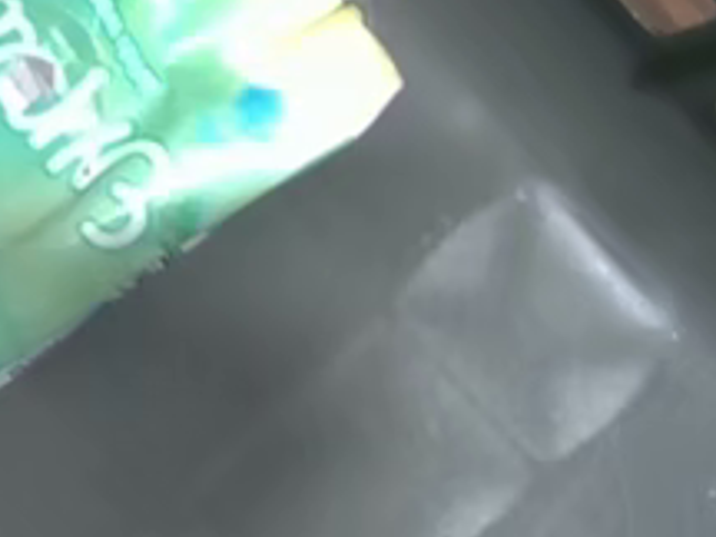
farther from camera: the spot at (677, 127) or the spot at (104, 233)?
The spot at (677, 127).
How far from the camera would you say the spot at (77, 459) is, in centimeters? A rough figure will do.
14 cm.
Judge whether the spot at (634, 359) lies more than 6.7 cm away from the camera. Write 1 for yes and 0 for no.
1
